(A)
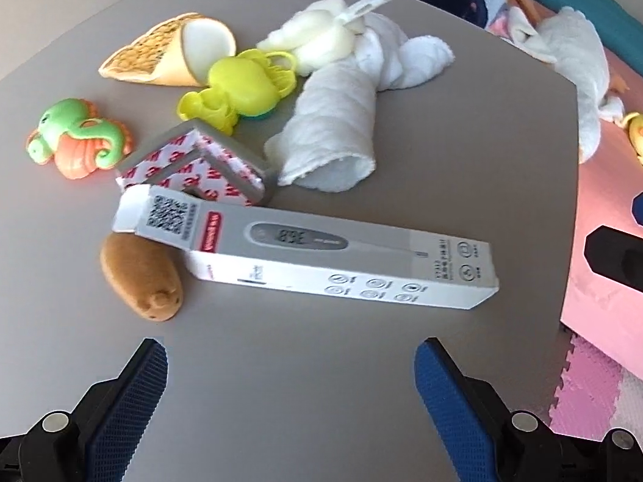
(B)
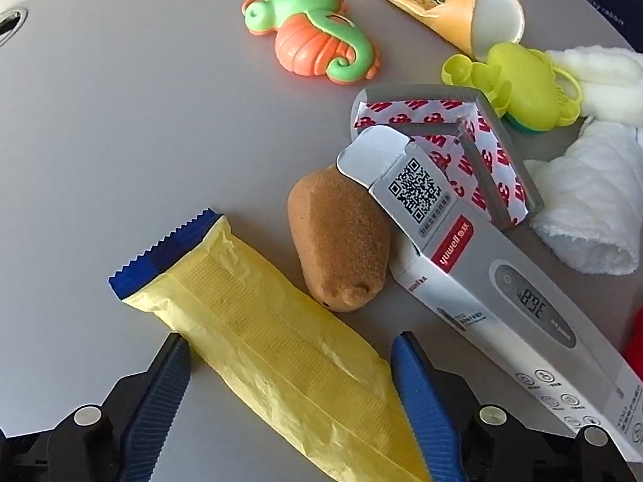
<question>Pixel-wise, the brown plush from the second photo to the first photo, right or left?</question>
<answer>left</answer>
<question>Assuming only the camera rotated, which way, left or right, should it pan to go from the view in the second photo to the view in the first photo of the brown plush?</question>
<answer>right</answer>
